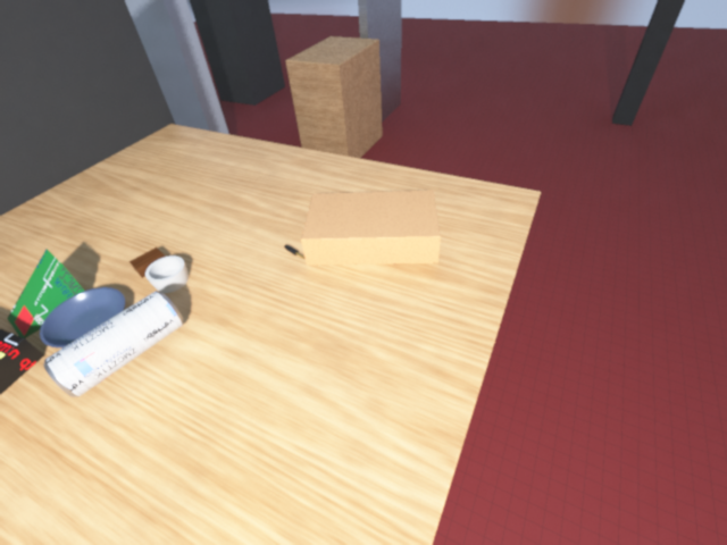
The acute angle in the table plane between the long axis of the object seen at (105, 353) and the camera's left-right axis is 48 deg.
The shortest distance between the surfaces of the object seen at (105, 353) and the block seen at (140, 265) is 9.2cm.
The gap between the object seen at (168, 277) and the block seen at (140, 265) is 1.6cm.
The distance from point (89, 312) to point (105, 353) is 13.4cm.
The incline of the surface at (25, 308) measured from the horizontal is 36 deg.
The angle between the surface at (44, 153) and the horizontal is 90 deg.
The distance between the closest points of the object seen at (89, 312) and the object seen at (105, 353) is 1.0cm.
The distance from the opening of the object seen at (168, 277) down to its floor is 1.9cm.
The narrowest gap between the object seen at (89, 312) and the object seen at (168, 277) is 3.5cm.
